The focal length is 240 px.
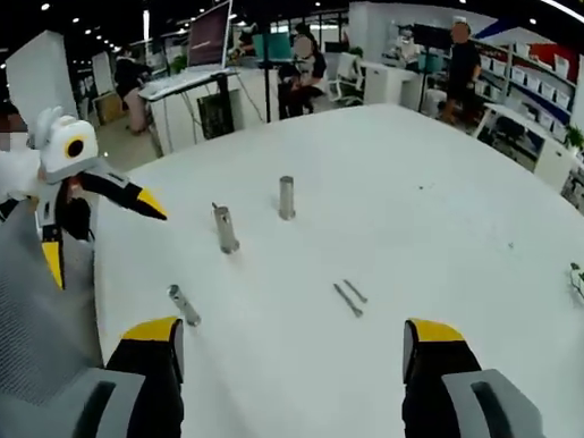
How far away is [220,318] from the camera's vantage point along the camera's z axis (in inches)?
9.57

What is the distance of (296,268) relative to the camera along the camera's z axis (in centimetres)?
29.8

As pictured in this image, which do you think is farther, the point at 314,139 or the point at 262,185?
the point at 314,139

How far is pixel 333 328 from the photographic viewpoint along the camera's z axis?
235 millimetres

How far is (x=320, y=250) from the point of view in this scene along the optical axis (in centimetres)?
32.0

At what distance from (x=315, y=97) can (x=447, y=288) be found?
2.45m

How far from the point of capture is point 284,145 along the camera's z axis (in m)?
0.57

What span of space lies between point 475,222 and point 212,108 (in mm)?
2498

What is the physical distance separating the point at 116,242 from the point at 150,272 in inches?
4.51

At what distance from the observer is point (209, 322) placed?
0.24m

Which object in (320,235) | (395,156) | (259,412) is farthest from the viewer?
(395,156)

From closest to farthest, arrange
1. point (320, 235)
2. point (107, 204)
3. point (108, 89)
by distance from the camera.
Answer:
point (320, 235) < point (107, 204) < point (108, 89)

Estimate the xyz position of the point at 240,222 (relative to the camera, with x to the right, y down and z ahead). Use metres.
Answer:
(-0.078, 0.006, 0.362)

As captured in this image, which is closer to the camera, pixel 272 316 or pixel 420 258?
pixel 272 316

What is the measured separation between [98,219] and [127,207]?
0.23 meters

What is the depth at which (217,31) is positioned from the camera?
1.865 ft

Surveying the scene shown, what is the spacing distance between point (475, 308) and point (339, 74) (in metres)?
3.10

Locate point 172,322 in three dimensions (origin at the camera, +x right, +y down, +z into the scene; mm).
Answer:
(-52, 46, 90)

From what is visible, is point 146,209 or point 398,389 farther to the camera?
point 146,209

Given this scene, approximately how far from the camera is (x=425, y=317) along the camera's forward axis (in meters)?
0.24

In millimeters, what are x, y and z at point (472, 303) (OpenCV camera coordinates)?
(240, 112, 238)

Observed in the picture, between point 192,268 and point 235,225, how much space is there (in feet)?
0.32

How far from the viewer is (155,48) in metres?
3.45
